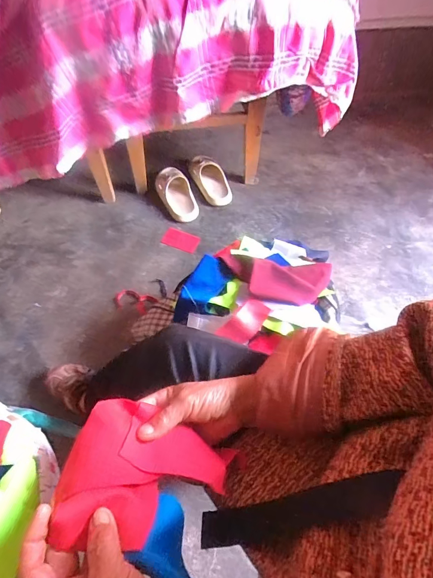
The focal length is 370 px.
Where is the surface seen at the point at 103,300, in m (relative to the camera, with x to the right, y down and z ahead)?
(-0.287, 0.030, 0.941)

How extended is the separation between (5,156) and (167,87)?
46.4 centimetres

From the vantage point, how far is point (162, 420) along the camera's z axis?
0.365 meters

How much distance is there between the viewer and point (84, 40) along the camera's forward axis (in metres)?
0.705

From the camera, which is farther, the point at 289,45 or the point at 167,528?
the point at 289,45

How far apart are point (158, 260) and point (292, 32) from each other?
59.4cm

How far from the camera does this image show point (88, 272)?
0.988 m

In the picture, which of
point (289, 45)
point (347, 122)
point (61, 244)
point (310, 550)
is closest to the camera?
point (310, 550)

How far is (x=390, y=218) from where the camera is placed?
110.3 centimetres

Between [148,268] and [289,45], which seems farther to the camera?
[148,268]

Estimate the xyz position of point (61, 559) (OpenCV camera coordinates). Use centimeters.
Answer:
(-11.5, 20.1, 27.4)

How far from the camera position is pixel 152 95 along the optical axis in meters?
0.781

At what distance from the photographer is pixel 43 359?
851 mm

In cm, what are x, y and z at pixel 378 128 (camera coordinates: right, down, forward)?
(58.9, -58.2, 134.0)

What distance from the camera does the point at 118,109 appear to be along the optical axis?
2.629ft

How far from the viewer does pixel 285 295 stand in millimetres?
673

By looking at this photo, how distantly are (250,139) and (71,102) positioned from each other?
1.570 feet

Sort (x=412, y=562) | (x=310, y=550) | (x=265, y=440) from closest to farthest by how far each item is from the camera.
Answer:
1. (x=412, y=562)
2. (x=310, y=550)
3. (x=265, y=440)

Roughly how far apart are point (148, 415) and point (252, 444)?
0.381ft

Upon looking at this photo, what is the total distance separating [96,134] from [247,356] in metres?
0.678

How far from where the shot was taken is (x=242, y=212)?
1.111 meters

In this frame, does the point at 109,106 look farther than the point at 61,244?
No

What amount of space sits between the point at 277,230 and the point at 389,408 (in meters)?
0.810
